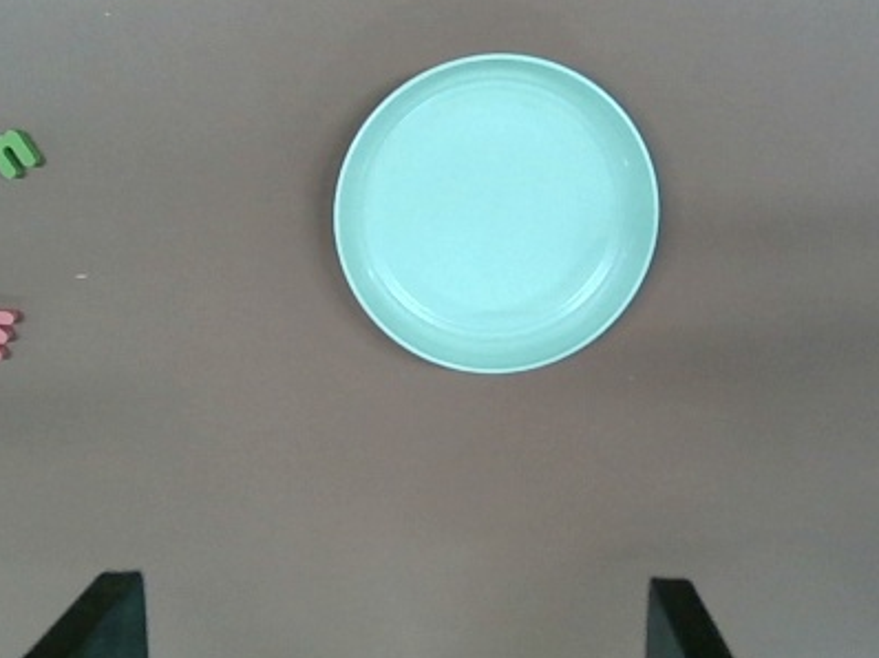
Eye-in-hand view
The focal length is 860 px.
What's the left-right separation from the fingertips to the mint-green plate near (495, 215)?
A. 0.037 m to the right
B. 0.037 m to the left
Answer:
A. 0.037 m to the right
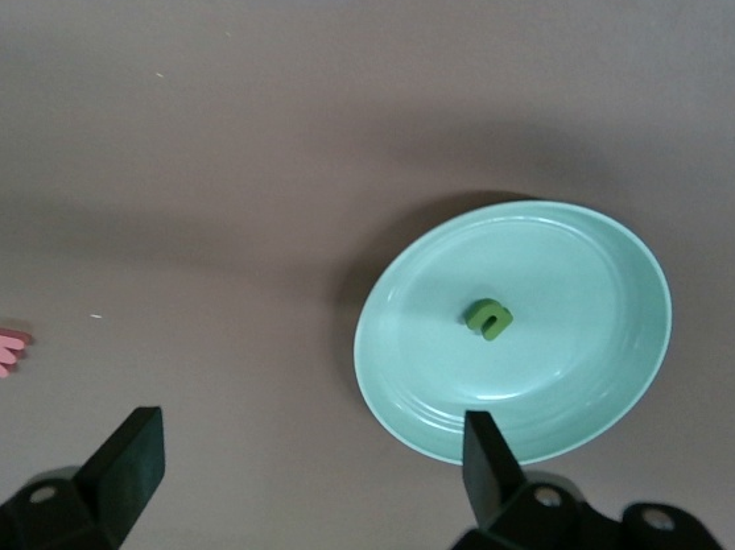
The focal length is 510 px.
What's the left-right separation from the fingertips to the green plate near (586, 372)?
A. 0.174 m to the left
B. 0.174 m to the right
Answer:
B. 0.174 m to the right
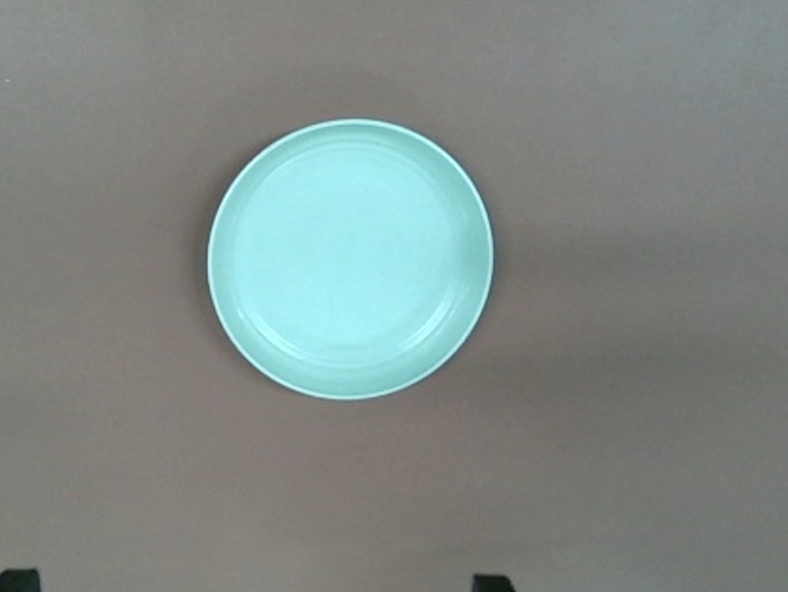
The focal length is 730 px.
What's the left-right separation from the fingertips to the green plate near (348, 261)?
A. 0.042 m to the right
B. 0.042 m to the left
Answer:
A. 0.042 m to the right
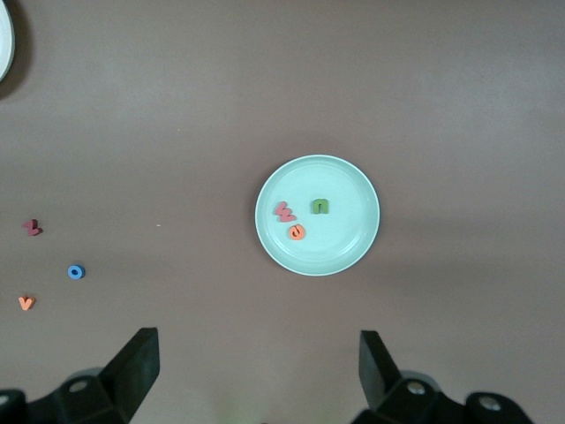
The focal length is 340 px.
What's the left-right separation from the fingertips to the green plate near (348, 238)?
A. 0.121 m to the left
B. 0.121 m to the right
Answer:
B. 0.121 m to the right
